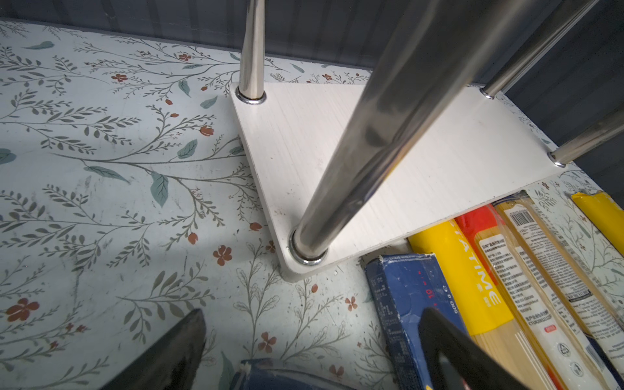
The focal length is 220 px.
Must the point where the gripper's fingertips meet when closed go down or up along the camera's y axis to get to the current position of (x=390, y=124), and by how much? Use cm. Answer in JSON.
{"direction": "up", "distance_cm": 7.1}

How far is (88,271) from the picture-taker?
0.17m

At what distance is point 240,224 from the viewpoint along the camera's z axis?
8.75 inches

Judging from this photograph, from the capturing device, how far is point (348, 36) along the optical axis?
18.15 inches

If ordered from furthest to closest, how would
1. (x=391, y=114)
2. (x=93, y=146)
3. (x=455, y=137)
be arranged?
(x=455, y=137) → (x=93, y=146) → (x=391, y=114)

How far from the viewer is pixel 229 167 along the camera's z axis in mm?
252

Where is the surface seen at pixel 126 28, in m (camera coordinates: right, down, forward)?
(-0.291, -0.244, 0.343)

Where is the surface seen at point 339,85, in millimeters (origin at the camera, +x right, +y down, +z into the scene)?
(35, -132, 285)

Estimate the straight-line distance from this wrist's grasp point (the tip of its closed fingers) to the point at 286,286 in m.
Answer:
0.12

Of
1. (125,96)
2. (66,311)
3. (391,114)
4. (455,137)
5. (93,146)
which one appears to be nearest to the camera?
(391,114)

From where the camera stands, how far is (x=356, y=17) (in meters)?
0.43

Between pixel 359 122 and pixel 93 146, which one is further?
pixel 93 146

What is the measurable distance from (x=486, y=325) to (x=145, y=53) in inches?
20.18

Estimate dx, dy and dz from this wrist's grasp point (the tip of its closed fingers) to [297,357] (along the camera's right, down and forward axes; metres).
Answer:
(-0.011, 0.073, 0.084)

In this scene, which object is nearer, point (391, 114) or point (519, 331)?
point (391, 114)

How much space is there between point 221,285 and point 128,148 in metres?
0.17

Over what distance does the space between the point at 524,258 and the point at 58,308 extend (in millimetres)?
460

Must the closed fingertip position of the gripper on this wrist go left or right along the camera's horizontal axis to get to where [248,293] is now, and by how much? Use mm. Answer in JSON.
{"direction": "left", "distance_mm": 55}

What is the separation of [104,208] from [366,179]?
0.23 metres

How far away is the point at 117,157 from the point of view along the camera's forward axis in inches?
8.68

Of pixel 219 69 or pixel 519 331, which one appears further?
pixel 219 69

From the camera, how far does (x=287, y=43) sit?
0.43 m

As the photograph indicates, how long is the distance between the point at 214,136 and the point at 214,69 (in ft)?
0.44

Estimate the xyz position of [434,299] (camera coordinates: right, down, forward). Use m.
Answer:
(0.109, 0.088, 0.196)

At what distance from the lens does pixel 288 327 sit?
18.8 cm

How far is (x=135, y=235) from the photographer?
190mm

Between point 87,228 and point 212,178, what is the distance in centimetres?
10.6
